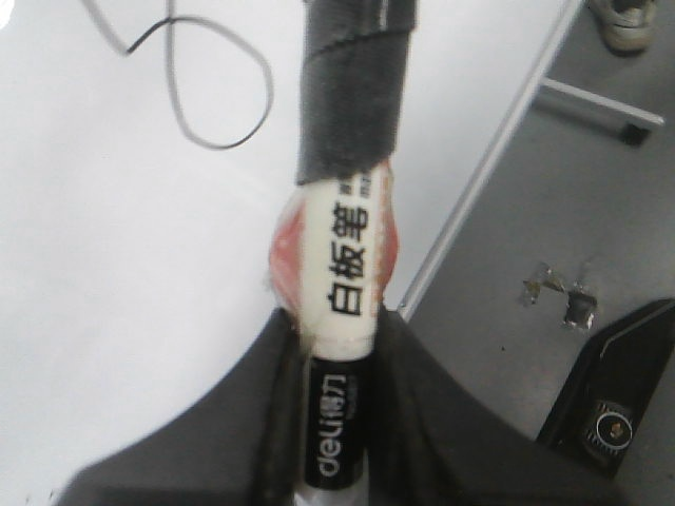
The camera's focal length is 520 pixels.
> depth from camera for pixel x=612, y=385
89.3 cm
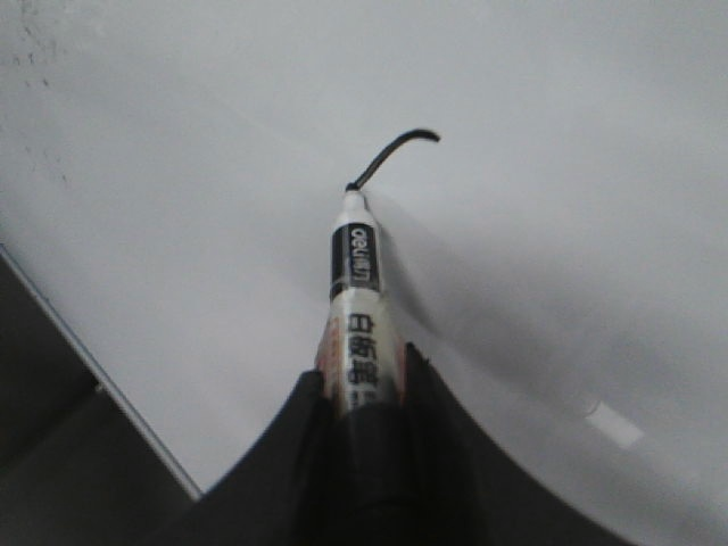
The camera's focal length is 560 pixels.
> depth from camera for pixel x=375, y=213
18.7 cm
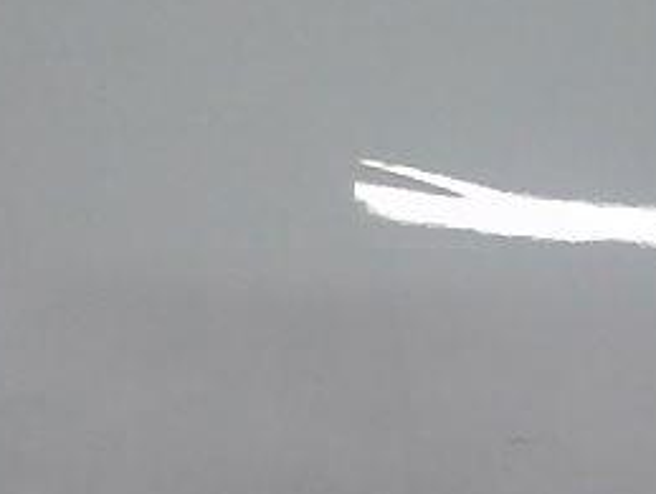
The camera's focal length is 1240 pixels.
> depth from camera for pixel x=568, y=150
34.3 cm
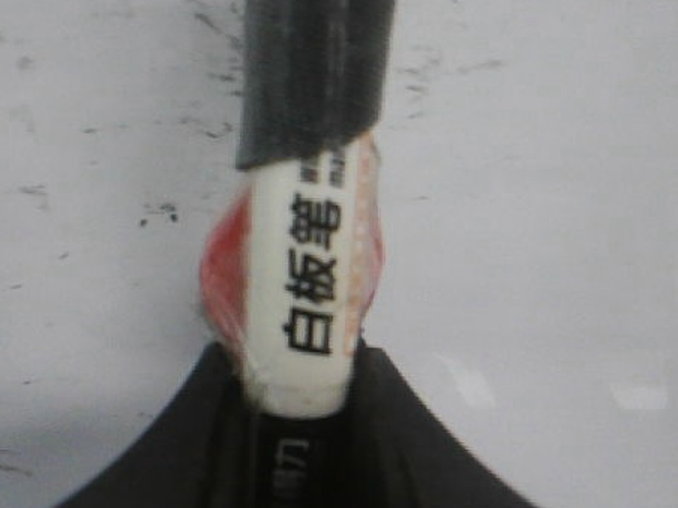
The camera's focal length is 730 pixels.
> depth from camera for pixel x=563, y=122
15.5 cm
